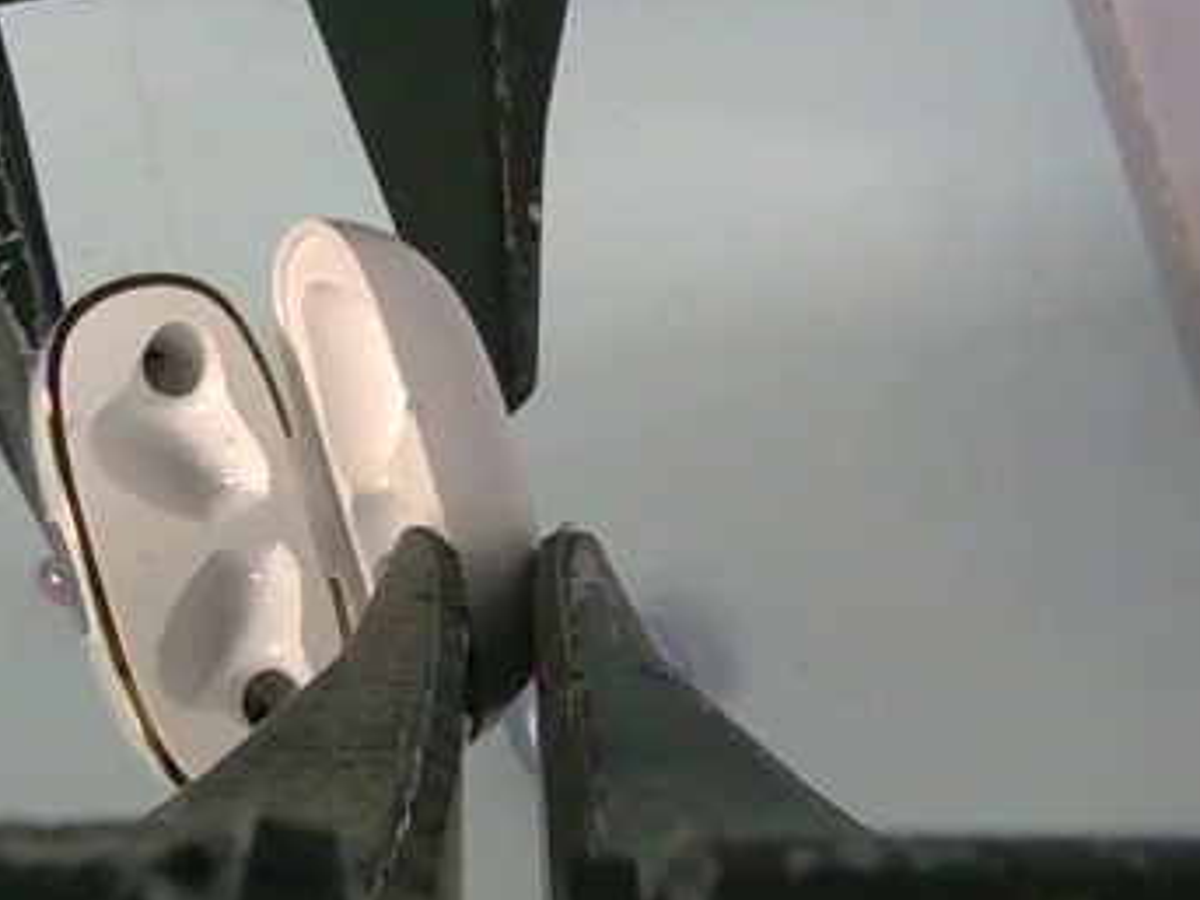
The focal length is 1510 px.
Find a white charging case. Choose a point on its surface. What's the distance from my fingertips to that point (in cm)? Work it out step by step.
Where the fingertips would meet: pixel (507, 561), depth ~ 14.9 cm
White charging case: pixel (236, 488), depth ~ 15.0 cm
Ahead = object depth - fingertip depth = 15.0 - 14.9 = 0.1 cm
Right of the fingertips ~ -2.7 cm
Down from the fingertips ~ -0.7 cm
Total distance = sqrt(ahead**2 + right**2 + down**2) = sqrt(0.1**2 + (-2.7)**2 + (-0.7)**2) = 2.8 cm
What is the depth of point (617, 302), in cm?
55.3
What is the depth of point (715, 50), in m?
0.599
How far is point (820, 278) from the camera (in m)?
0.579
